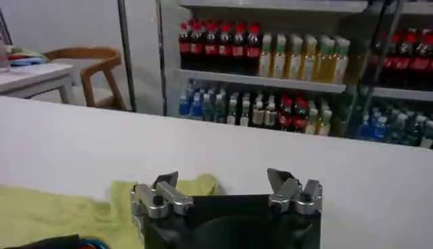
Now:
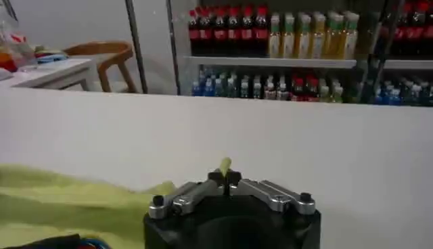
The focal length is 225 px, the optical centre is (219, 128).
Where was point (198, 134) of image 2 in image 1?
[170, 164]
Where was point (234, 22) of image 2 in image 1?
[225, 38]
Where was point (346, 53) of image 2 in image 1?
[336, 78]
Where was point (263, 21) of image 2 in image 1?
[255, 39]
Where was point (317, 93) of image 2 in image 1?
[306, 115]
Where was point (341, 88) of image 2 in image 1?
[330, 112]
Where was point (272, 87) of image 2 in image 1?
[261, 106]
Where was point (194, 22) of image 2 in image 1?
[185, 35]
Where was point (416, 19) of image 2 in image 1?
[404, 50]
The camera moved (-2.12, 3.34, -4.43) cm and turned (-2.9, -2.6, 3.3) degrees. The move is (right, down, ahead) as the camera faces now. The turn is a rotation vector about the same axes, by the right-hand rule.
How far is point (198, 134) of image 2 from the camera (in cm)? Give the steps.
Same point in image 1: (170, 164)
Lens distortion: small
With the camera's turn undone = (170, 164) rotated by (2.9, 2.6, -3.3) degrees = (183, 155)
Shift in y = 155 - 134 = 21 px
Pixels from centre = 155 - 128 = 27 px
Depth = (focal length · move down - pixels from centre · move ahead) / shift = (225 · 3.34 - 27 · (-4.43)) / 21 = (751.5 - (-119.61)) / 21 = 871.11 / 21 = 41.5 cm
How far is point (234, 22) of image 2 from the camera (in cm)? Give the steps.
Same point in image 1: (225, 38)
Lens distortion: small
With the camera's turn undone = (225, 38) rotated by (2.9, 2.6, -3.3) degrees = (230, 24)
Shift in x = 230 - 234 = -4 px, too small to triangulate
Depth by eye ≈ 115.0 cm
